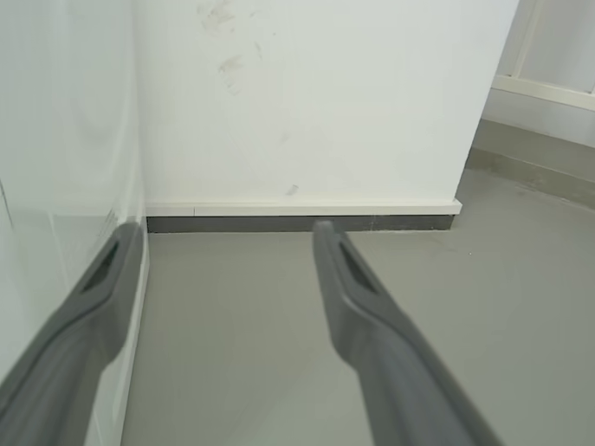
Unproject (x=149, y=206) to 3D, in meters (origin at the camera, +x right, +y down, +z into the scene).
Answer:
(-0.326, -0.036, 0.905)

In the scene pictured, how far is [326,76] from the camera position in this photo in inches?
32.74

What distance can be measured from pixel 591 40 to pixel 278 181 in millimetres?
996

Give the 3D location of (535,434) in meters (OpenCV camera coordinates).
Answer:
(0.326, 0.292, 0.648)

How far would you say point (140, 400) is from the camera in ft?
1.96

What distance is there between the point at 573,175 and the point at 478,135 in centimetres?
27.5

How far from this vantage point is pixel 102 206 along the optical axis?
42.8cm

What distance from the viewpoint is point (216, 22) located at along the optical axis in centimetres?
74.4

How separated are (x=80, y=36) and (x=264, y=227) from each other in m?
0.67

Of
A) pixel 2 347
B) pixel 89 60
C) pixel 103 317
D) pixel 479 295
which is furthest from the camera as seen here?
pixel 479 295

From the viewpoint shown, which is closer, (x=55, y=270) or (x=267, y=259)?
(x=55, y=270)

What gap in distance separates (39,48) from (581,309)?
0.98 m

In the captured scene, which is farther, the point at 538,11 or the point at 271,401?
the point at 538,11

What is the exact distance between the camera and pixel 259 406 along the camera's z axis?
622mm

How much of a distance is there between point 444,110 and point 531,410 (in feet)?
1.82

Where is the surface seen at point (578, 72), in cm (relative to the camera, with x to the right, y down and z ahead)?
(78.9, -42.8, 132.1)

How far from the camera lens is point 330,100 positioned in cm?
85.7

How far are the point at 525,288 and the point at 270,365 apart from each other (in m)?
0.55

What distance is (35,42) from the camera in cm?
23.8

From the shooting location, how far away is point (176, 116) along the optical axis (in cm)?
82.0

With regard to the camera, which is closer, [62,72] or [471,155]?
[62,72]

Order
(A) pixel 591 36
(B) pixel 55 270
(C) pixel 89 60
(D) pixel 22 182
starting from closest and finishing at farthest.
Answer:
(D) pixel 22 182
(B) pixel 55 270
(C) pixel 89 60
(A) pixel 591 36

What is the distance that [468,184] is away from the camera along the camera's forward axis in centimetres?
129.0
